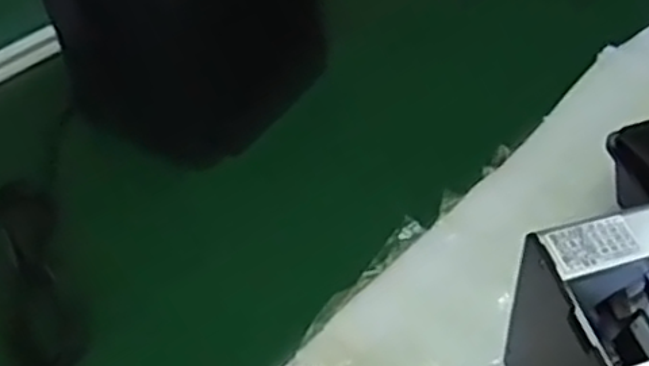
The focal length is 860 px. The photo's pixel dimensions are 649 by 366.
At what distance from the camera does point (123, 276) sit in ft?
2.346

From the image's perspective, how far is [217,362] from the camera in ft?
2.349

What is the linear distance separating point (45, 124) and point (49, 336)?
0.176 meters

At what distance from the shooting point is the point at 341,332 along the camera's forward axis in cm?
59.5

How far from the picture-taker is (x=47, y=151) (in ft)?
2.430

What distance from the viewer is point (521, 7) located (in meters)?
0.906

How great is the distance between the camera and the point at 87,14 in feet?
2.286

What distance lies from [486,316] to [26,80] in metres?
0.407

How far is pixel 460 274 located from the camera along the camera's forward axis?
0.632m

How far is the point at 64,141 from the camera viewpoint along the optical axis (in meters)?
0.749

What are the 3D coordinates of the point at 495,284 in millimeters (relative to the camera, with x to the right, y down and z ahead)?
(126, 75, 624)

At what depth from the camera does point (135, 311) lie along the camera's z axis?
0.711 m

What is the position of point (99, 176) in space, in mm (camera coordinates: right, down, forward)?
(-175, -4, 747)

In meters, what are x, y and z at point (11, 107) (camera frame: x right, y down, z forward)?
(-0.235, -0.057, 0.735)
